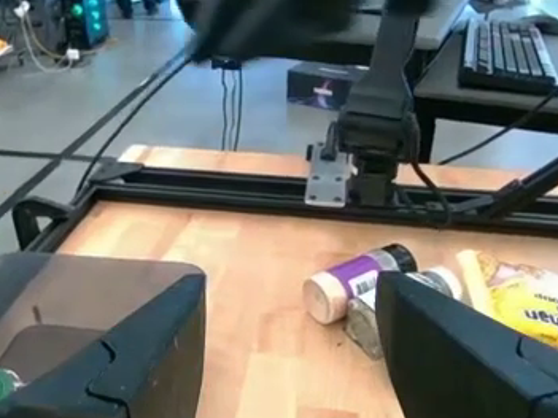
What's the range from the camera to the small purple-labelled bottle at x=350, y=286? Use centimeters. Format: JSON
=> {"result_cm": 48.0}
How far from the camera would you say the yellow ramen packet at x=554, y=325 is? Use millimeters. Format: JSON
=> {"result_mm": 432}
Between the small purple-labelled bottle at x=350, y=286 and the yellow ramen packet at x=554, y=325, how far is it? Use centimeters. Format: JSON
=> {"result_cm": 16.5}
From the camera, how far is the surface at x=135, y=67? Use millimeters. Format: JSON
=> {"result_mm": 4131}
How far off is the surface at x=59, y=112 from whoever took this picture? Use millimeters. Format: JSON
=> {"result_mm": 3293}
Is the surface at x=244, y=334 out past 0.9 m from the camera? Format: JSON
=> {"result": false}
